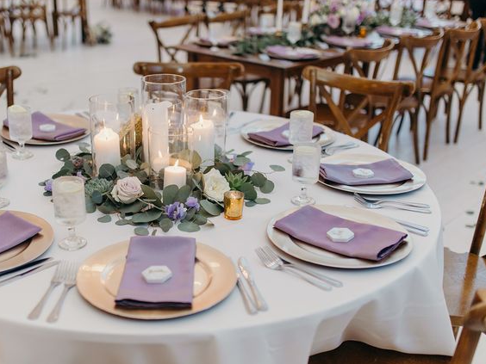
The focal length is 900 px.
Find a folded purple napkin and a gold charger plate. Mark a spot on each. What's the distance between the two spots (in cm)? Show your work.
Folded purple napkin: pixel (323, 221), depth ≈ 209.8 cm
Gold charger plate: pixel (113, 268), depth ≈ 191.2 cm
Gap in the image plane ≈ 48.6 cm
Depth gap = 209.8 − 191.2 = 18.6 cm
Total distance = √(gap in the image plane² + depth gap²) = √(48.6² + 18.6²) = 52.0 cm
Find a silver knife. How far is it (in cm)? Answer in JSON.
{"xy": [0, 274], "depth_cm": 190.7}
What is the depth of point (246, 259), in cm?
196.9
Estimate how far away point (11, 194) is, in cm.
229.1
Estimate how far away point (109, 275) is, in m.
1.89
